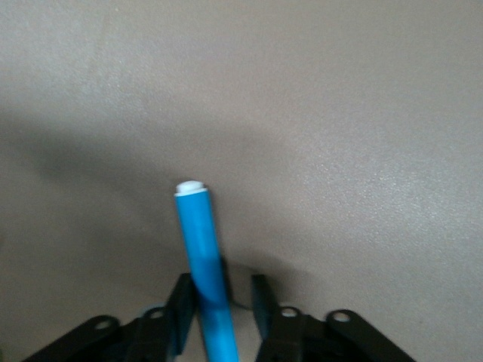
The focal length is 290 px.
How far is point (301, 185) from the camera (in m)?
0.150
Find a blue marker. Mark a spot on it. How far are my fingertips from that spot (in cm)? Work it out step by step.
Where the fingertips would meet: at (224, 288), depth: about 16.4 cm
Blue marker: at (202, 264), depth: about 14.1 cm
Forward = object depth - fingertip depth = 14.1 - 16.4 = -2.3 cm
Right of the fingertips: about -0.9 cm
Down from the fingertips: about -2.0 cm
Total distance = sqrt(forward^2 + right^2 + down^2) = sqrt((-2.3)^2 + (-0.9)^2 + (-2.0)^2) = 3.2 cm
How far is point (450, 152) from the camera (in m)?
0.145
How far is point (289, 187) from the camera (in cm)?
15.1
